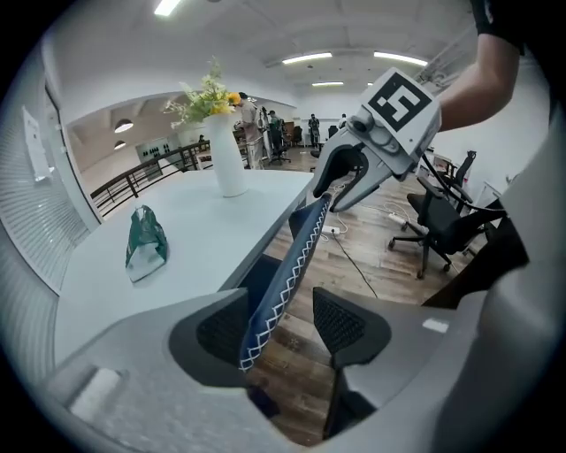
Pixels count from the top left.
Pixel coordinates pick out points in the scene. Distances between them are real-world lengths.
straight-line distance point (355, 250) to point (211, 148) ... 49.6 inches
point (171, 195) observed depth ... 19.5 inches
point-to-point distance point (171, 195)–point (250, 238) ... 20.9 inches
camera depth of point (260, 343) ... 2.8 inches
